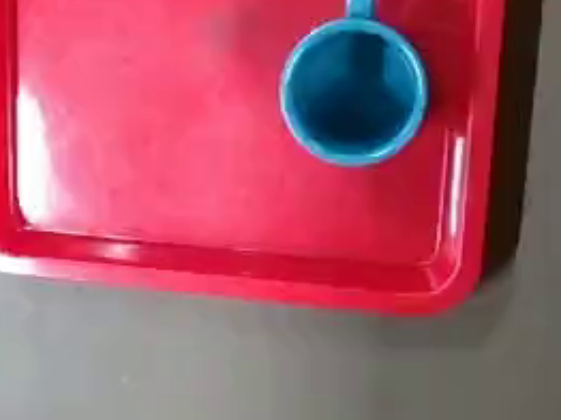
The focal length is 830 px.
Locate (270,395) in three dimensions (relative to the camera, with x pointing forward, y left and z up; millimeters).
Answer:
(551, 7, -122)

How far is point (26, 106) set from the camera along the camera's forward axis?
0.54m

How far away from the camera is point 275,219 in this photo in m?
0.53

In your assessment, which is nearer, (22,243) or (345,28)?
(345,28)

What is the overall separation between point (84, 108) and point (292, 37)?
5.67 inches

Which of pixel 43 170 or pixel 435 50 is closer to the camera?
pixel 435 50

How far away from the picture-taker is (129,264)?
52.2 centimetres

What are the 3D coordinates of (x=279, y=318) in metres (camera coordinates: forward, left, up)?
(0.539, 0.001, -0.070)

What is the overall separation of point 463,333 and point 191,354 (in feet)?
0.58

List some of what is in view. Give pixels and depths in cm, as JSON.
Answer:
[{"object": "red tray", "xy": [110, 166], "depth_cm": 54.0}, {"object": "blue cup", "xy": [352, 91], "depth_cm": 49.5}]

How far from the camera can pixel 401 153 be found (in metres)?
0.50

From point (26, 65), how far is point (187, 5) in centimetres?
11.7

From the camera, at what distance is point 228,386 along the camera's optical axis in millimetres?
555

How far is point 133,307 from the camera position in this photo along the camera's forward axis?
558 millimetres

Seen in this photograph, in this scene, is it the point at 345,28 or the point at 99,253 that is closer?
the point at 345,28

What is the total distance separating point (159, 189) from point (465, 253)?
19.7 centimetres

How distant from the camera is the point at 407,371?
52.9 centimetres

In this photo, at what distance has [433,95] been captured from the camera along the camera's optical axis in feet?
1.61
